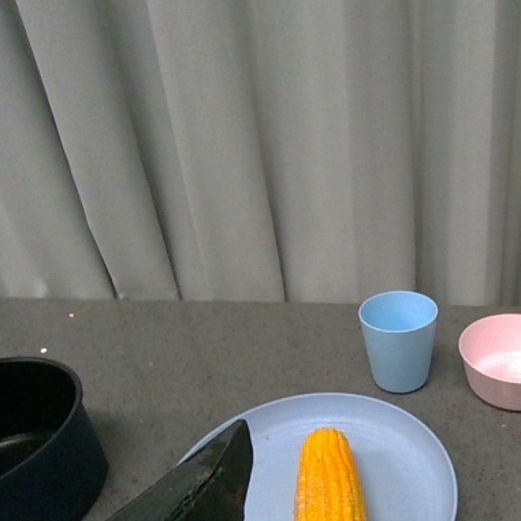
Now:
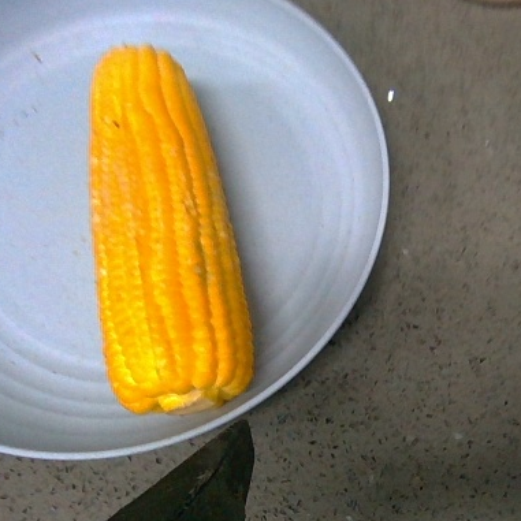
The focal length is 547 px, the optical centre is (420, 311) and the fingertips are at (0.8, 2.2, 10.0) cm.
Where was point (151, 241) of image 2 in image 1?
[331, 514]
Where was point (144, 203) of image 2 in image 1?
[329, 496]
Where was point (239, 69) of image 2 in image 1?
[373, 444]
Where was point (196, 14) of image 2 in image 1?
[353, 417]
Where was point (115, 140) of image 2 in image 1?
[317, 467]
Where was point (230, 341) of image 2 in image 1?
out of view
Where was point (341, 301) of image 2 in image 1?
out of view
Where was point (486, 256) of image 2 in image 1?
out of view
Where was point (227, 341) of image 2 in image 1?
out of view
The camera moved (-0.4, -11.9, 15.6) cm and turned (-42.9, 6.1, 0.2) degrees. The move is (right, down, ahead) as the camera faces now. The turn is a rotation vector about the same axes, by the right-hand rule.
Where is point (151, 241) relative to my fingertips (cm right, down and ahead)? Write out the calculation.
In image 1: (331, 514)
Lens distortion: small
Without the rotation = (331, 514) rotated by (42.9, -6.1, -0.2) degrees = (265, 84)
Disparity in y = 84 - 241 = -157 px
Pixels from centre = 84 - 311 = -227 px
Depth = (focal length * move down - pixels from centre * move ahead) / disparity = (547 * (-11.9) - (-227) * 15.6) / (-157) = (-6509.3 - (-3541.2)) / (-157) = -2968.1 / (-157) = 18.9 cm
Right of the camera = (x - centre x) * depth / focal length = (151 - 420) * 18.9 / 547 = -9.3 cm
Down from the camera = (y - centre y) * depth / focal length = (241 - 311) * 18.9 / 547 = -2.4 cm
Offset = (right, down, depth) - fingertips = (-9.3, -2.4, 18.9) - (0.8, 2.2, 10.0) = (-10.1, -4.6, 8.9) cm
Would the fingertips close on that exact spot? no
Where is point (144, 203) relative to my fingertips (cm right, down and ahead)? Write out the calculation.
In image 1: (329, 496)
Lens distortion: small
Without the rotation = (329, 496) rotated by (42.9, -6.1, -0.2) degrees = (260, 64)
Disparity in y = 64 - 203 = -139 px
Pixels from centre = 64 - 311 = -247 px
Depth = (focal length * move down - pixels from centre * move ahead) / disparity = (547 * (-11.9) - (-247) * 15.6) / (-139) = (-6509.3 - (-3853.2)) / (-139) = -2656.1 / (-139) = 19.1 cm
Right of the camera: about -9.8 cm
Down from the camera: about -3.8 cm
Offset = (right, down, depth) - fingertips = (-9.8, -3.8, 19.1) - (0.8, 2.2, 10.0) = (-10.6, -6.0, 9.1) cm
Would the fingertips close on that exact spot? no
